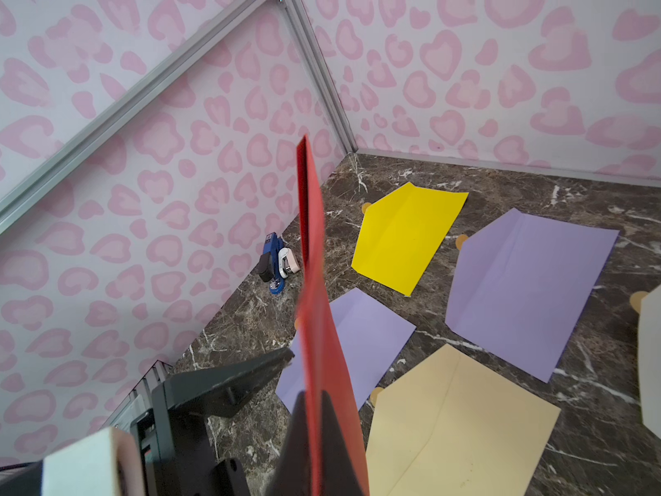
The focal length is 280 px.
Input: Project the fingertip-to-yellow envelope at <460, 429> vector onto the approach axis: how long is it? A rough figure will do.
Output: ~15 centimetres
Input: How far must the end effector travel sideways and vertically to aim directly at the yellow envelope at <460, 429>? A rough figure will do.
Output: right by 18 centimetres, then down by 24 centimetres
